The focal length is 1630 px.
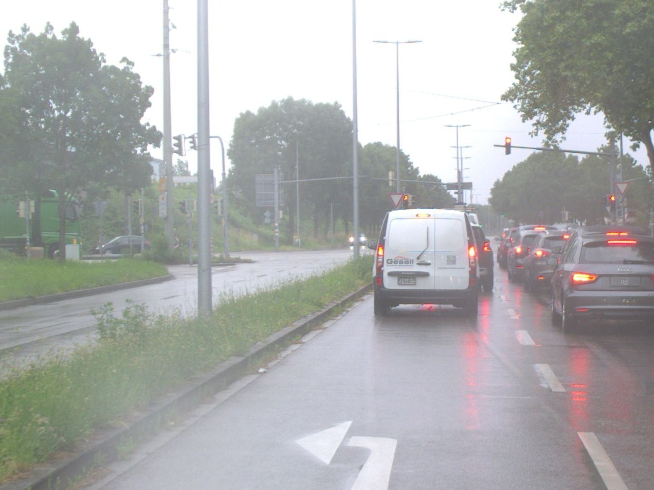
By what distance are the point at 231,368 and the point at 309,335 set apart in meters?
5.85

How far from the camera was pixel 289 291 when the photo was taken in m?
27.0

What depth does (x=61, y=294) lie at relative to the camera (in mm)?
39849

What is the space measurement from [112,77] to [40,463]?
165ft

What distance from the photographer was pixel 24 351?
12126 millimetres

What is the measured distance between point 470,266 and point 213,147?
7.99m

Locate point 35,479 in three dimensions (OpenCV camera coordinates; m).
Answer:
(-1.53, 1.22, 8.57)

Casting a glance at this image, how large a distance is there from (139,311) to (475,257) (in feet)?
43.5

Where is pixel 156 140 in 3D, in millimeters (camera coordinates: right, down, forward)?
(-6133, -3732, 58473)

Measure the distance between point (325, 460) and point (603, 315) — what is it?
12.9 m

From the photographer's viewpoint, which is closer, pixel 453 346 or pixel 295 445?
pixel 295 445

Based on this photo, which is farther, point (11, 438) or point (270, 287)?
point (270, 287)

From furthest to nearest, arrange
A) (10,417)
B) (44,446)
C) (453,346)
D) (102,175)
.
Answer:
(102,175) > (453,346) > (10,417) > (44,446)

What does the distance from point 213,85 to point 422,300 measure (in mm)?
8608

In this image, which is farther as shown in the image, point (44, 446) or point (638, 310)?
point (638, 310)

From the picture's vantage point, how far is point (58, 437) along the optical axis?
9.13 m

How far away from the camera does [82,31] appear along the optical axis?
2323 inches

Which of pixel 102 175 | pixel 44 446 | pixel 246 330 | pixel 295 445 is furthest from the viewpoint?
pixel 102 175

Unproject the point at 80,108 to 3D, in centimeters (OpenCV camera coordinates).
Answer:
(-862, -476, 5717)

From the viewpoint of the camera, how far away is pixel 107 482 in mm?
9332

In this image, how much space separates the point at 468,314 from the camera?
2673cm

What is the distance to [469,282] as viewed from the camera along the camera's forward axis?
26.5 m

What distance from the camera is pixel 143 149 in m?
58.9
